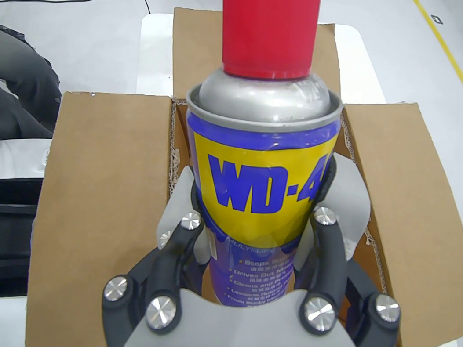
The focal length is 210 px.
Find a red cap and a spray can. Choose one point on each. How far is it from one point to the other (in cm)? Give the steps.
Red cap: pixel (271, 14), depth ~ 6.2 cm
Spray can: pixel (263, 121), depth ~ 6.9 cm
Offset in the image plane ~ 3.2 cm
Depth offset = 6.9 - 6.2 = 0.7 cm
Total distance = sqrt(offset in the image plane**2 + depth offset**2) = sqrt(3.2**2 + 0.7**2) = 3.3 cm
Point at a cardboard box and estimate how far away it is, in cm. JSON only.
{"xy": [118, 153], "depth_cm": 22.2}
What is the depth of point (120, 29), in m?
1.145
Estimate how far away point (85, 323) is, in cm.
17.2
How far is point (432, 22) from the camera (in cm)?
180.1
